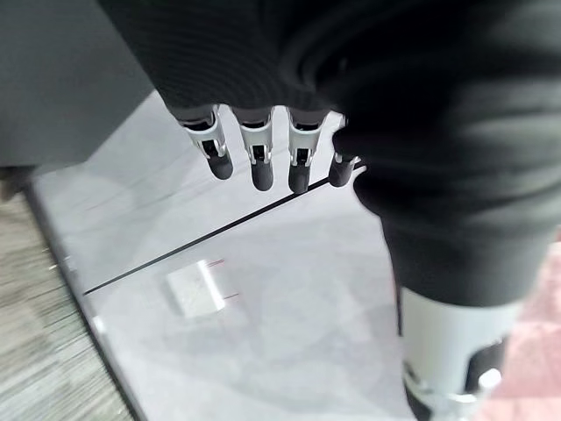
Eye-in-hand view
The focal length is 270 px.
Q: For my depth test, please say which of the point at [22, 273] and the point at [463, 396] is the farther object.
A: point at [22, 273]
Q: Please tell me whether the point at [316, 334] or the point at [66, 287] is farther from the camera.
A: point at [66, 287]
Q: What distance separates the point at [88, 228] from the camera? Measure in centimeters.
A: 56.8
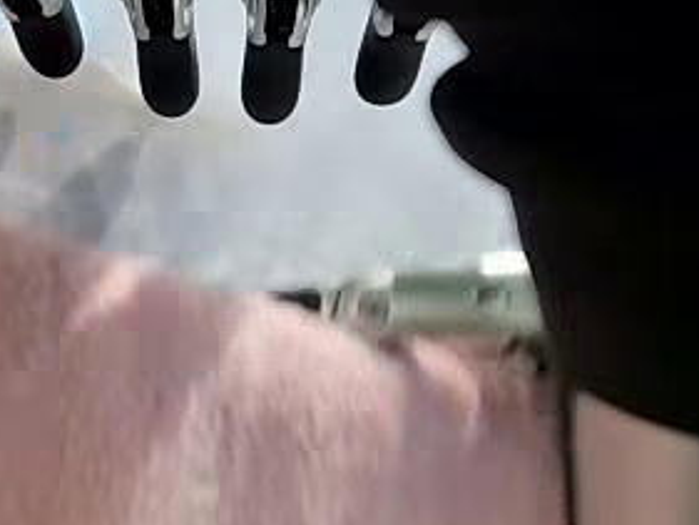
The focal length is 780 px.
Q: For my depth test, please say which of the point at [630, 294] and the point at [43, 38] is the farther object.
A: point at [43, 38]
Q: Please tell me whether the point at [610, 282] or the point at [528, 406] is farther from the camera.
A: point at [528, 406]
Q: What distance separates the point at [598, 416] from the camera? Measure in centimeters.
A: 7.4
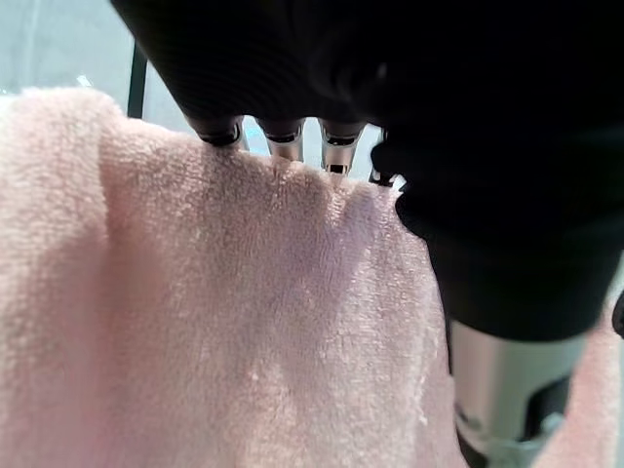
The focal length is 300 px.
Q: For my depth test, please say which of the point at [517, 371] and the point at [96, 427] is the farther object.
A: point at [96, 427]
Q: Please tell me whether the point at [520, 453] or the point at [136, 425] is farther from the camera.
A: point at [136, 425]
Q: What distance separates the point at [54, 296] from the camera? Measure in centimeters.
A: 12.7
